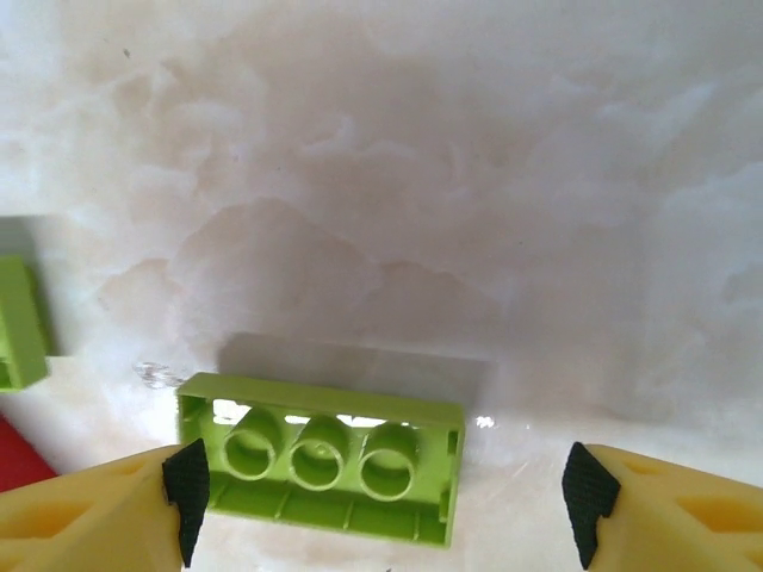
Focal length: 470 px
**Is the light green rectangular brick at pixel (x=316, y=458) on the gripper's right or left side?
a: right
b: left**
b

**Would moving the gripper 40mm in its pointing direction leave it still before the light green rectangular brick at pixel (x=316, y=458)?
a: Yes
b: No**
b

